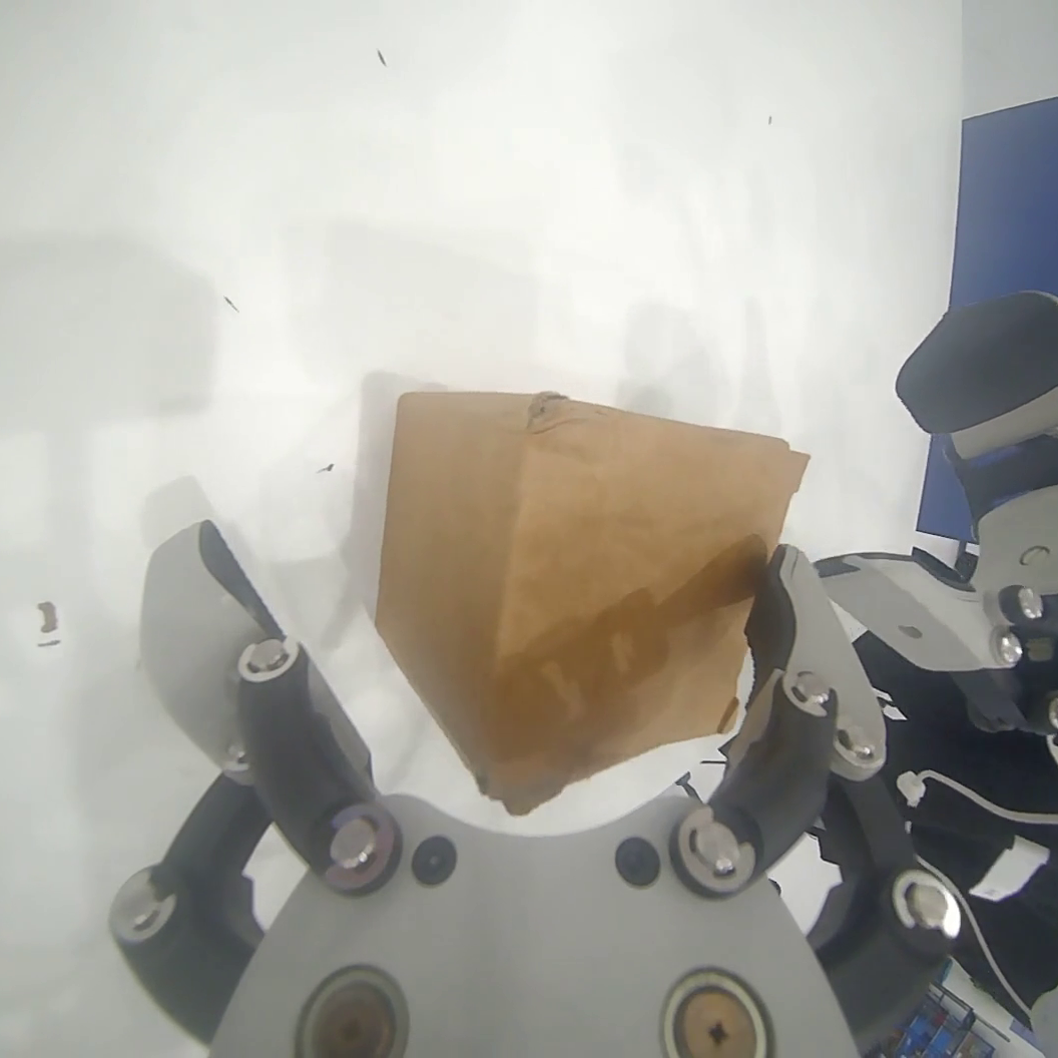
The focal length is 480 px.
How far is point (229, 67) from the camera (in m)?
0.105
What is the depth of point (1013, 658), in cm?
11.3
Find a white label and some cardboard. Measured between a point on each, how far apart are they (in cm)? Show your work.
White label: at (1025, 858), depth: about 14.8 cm
Cardboard: at (575, 560), depth: about 9.3 cm
Gap across the image: about 19.3 cm
Depth gap = 14.8 - 9.3 = 5.5 cm
Total distance = sqrt(gap across the image^2 + depth gap^2) = sqrt(19.3^2 + 5.5^2) = 20.1 cm
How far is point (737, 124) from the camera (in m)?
0.193
